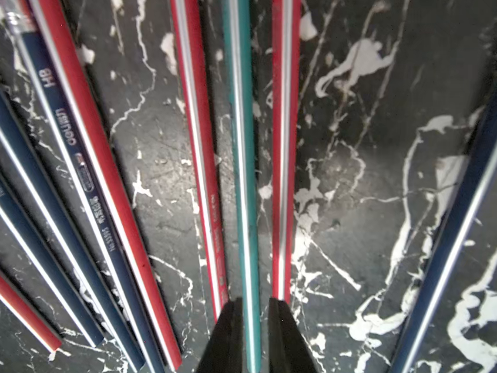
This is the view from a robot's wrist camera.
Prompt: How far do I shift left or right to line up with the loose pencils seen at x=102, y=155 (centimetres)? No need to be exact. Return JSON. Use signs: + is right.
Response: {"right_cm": -5}

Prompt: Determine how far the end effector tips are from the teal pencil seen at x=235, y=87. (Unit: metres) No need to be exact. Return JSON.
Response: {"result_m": 0.07}

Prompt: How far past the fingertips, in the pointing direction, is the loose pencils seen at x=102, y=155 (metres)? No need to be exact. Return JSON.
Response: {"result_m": 0.03}

